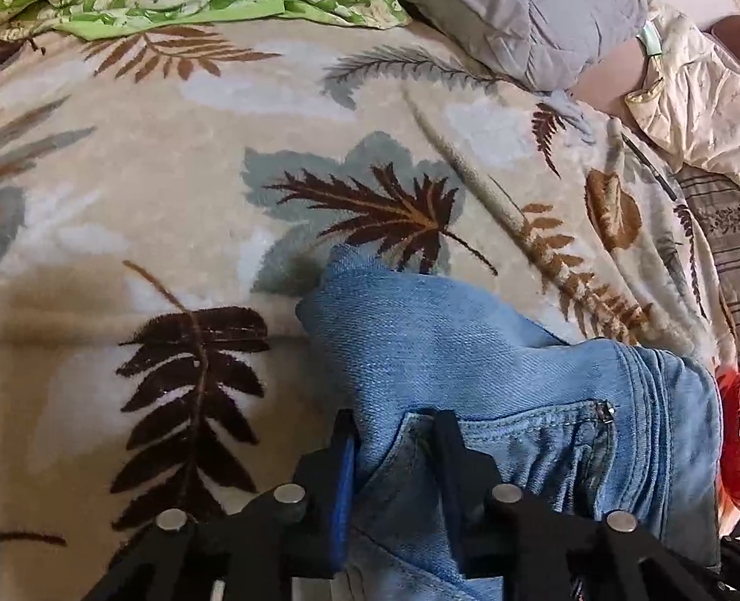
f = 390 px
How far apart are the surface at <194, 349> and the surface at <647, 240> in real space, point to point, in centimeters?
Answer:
43.2
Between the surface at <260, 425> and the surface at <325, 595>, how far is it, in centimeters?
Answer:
7.4
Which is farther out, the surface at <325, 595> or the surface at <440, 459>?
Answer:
surface at <325, 595>
